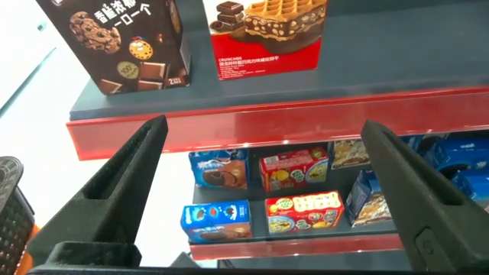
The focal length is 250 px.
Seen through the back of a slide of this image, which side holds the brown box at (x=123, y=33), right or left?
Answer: right
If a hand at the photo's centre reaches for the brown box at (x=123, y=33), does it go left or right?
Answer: left
